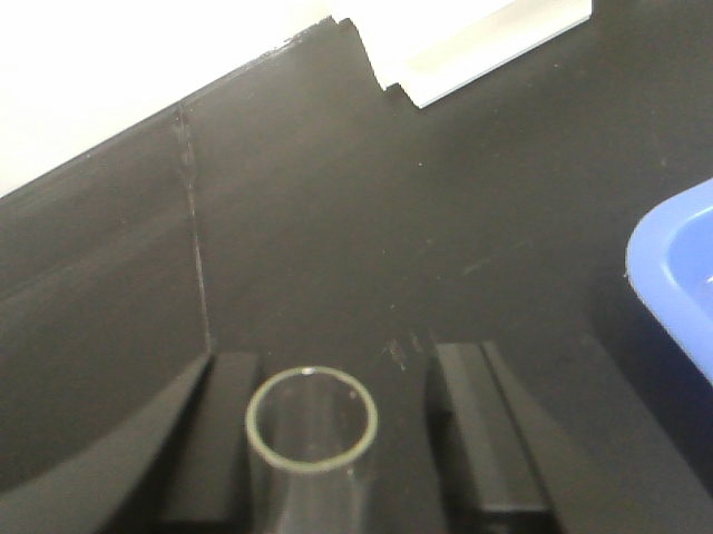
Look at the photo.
- the point at x=628, y=326 depth value (m): 0.232
- the point at x=394, y=88 distance from viewpoint (m): 0.420
- extra depth of the point at x=476, y=225 over the point at x=526, y=402 (m): 0.208
- Distance (the point at x=394, y=88, the point at x=159, y=224) (m): 0.212
- camera depth of the point at x=466, y=329 (m): 0.263
- the point at x=125, y=28 depth value (m): 0.496
- the point at x=159, y=224 observed depth (m): 0.435
